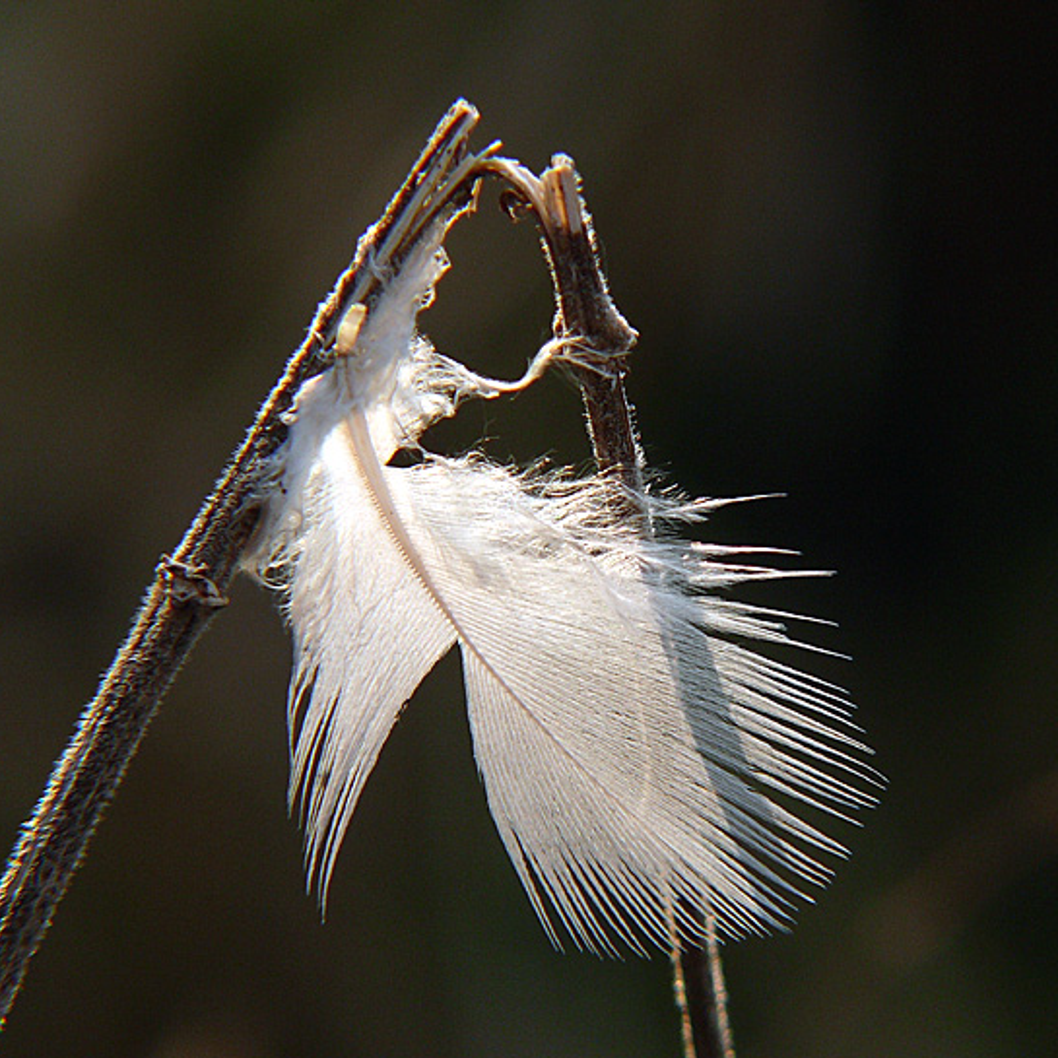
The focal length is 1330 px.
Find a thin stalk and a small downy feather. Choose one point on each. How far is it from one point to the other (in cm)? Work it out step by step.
Thin stalk: pixel (164, 647), depth ≈ 7.0 cm
Small downy feather: pixel (542, 657), depth ≈ 7.8 cm
Offset across the image ≈ 1.9 cm
Depth offset = 7.8 - 7.0 = 0.8 cm
Distance = sqrt(offset across the image^2 + depth offset^2) = sqrt(1.9^2 + 0.8^2) = 2.1 cm
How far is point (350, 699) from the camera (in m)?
0.08
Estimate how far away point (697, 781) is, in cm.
7.6
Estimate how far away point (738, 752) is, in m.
0.08
